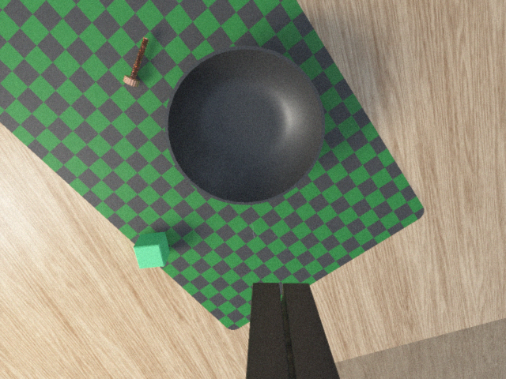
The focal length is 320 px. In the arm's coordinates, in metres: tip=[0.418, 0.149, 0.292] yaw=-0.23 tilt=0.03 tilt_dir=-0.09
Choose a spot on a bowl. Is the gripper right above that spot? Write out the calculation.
Bowl: pixel (244, 125)
Where the gripper would land: (253, 127)
Gap right in the image ≈ -0.009 m
Gap up in the image ≈ 0.002 m
Image right, in the arm's axes = (cos(yaw), sin(yaw)) = (cos(-0.23), sin(-0.23)) = (0.974, -0.228)
Image up, in the arm's axes = (-sin(yaw), cos(yaw)) = (0.228, 0.974)
Move = gap right × image right + gap up × image up = -0.009 × (0.974, -0.228) + 0.002 × (0.228, 0.974) = (-0.008, 0.004) m
Target = tip + move = (0.418, 0.149) + (-0.008, 0.004) = (0.410, 0.153) m
Distance to move = √((-0.008)² + 0.004²) = 0.009 m
Lined up (within 0.02 m)? 0.009 < 0.02, so yes
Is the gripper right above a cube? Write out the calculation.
Cube: pixel (152, 250)
Where the gripper would land: (253, 127)
Gap right in the image ≈ -0.113 m
Gap up in the image ≈ -0.136 m
Image right, in the arm's axes = (cos(yaw), sin(yaw)) = (cos(-0.23), sin(-0.23)) = (0.974, -0.228)
Image up, in the arm's axes = (-sin(yaw), cos(yaw)) = (0.228, 0.974)
Move = gap right × image right + gap up × image up = -0.113 × (0.974, -0.228) + (-0.136) × (0.228, 0.974) = (-0.141, -0.107) m
Target = tip + move = (0.418, 0.149) + (-0.141, -0.107) = (0.277, 0.042) m
Distance to move = √((-0.141)² + (-0.107)²) = 0.177 m
Lined up (within 0.02 m)? 0.177 ≥ 0.02, so no
